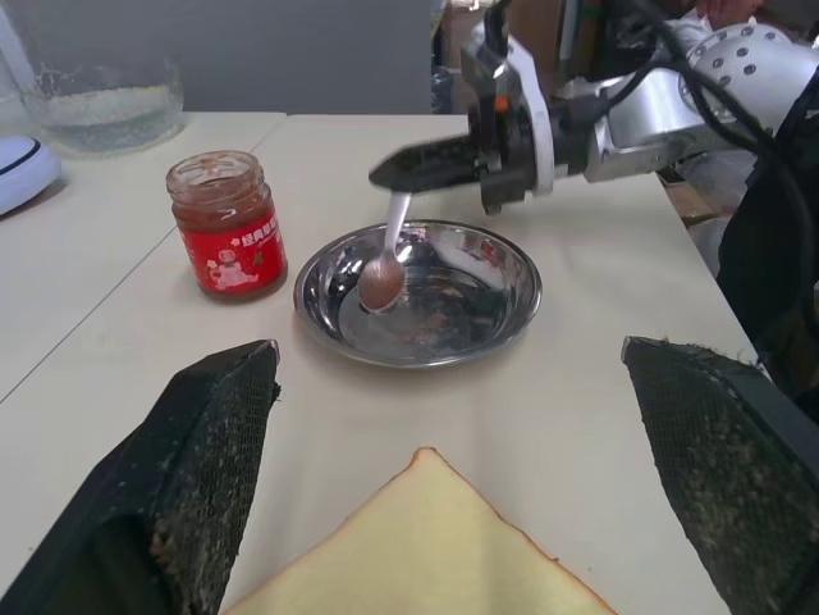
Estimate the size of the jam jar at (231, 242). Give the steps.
Actual size ≈ 8.7 cm
Edges: (209, 153), (245, 297)
Size in pixels = √((245 − 209)² + (297 − 153)²) = 148 px
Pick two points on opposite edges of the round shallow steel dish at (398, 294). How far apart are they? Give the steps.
Actual size ≈ 13.4 cm
Edges: (294, 294), (540, 294)
Size in pixels = 540 − 294 = 246 px
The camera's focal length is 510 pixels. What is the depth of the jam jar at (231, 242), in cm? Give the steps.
Depth = focal length × actual size ÷ size in pixels = 510 × 8.7 ÷ 148 = 30.0 cm
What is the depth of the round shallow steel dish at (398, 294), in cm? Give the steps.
Depth = focal length × actual size ÷ size in pixels = 510 × 13.4 ÷ 246 = 27.8 cm
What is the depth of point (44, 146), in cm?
45.0
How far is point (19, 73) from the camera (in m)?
0.569
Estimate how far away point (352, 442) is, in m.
0.230
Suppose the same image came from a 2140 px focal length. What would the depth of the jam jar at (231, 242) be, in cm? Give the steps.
Depth = focal length × actual size ÷ size in pixels = 2140 × 8.7 ÷ 148 = 125.8 cm
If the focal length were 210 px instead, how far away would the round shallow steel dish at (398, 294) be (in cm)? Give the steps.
Depth = focal length × actual size ÷ size in pixels = 210 × 13.4 ÷ 246 = 11.4 cm
